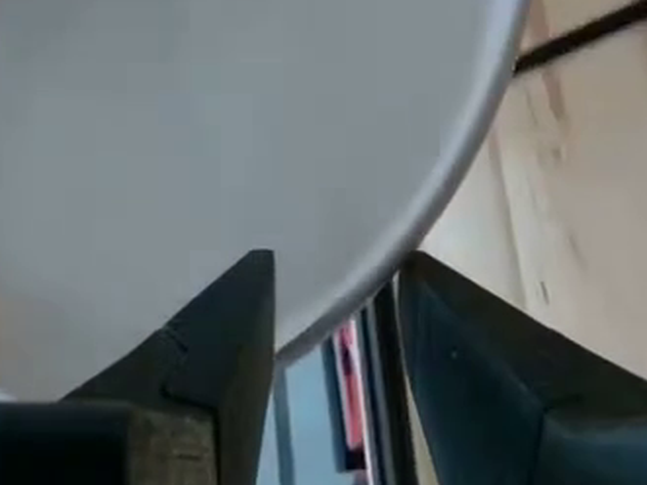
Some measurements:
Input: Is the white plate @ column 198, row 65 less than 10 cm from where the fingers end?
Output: Yep.
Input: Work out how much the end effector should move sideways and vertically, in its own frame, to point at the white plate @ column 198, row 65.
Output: 3.3 cm to the left and 2.6 cm up.
